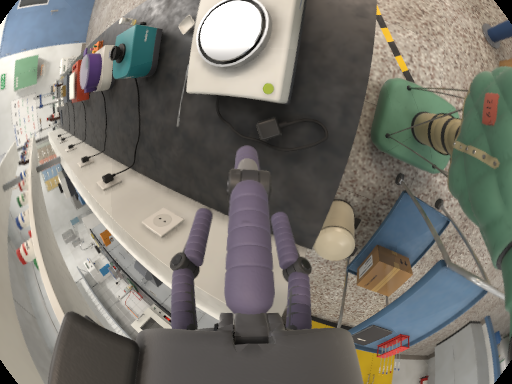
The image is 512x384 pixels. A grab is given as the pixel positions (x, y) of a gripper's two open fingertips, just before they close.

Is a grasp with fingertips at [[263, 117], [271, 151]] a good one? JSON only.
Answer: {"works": true}

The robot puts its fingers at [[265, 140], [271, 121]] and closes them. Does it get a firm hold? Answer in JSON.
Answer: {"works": false, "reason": "too_narrow"}

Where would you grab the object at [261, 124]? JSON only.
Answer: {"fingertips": [[272, 113], [277, 152]]}

